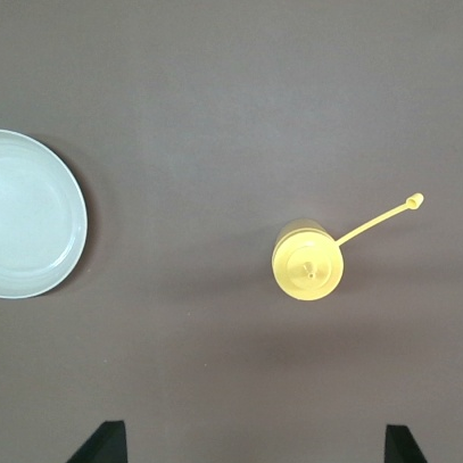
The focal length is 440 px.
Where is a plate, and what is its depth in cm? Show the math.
Pixel: (3, 207)
Endpoints: (4, 130), (4, 297)
Size in pixels = 297 - 130 = 167 px
Physical size: about 19.8 cm
Depth = focal length * physical size / size in pixels = 440 * 19.8 / 167 = 52.2 cm
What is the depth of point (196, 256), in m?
0.546
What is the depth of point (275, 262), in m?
0.380
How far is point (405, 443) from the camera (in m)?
0.132
